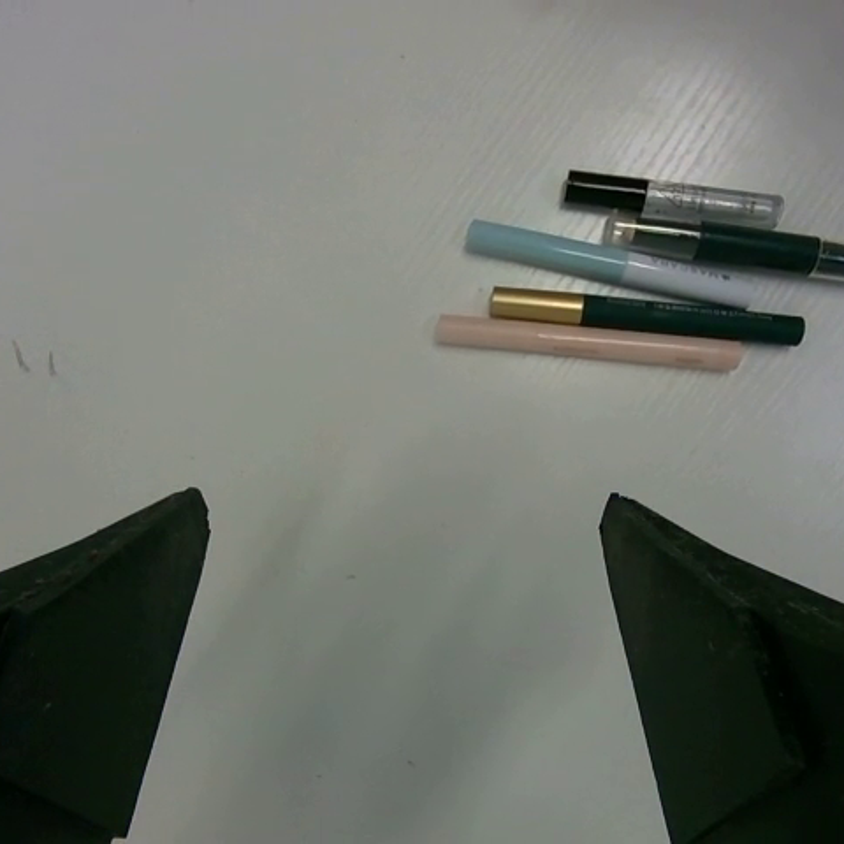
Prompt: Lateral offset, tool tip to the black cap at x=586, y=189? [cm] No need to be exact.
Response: Right 7 centimeters

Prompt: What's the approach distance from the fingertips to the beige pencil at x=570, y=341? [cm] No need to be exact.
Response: Approx. 14 centimeters

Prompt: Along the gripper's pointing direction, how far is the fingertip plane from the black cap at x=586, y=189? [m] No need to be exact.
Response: Approx. 0.18 meters

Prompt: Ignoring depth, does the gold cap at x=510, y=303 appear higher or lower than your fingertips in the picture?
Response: Higher

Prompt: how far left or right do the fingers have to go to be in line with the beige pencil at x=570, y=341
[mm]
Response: Right 67 millimeters

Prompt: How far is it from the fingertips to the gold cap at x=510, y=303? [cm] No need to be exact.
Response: Approx. 17 centimeters

